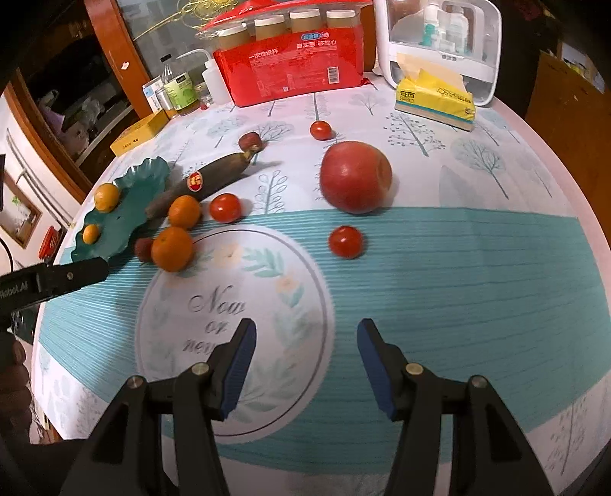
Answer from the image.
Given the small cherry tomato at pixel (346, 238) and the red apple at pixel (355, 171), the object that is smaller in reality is the small cherry tomato.
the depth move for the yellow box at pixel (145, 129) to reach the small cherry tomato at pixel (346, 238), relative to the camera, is closer
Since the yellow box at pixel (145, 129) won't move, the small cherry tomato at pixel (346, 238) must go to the left in the image to meet it.
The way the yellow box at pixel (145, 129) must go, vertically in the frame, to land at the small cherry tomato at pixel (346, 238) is down.
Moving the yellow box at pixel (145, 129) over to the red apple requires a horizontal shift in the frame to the right.
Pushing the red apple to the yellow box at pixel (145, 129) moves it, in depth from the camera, farther
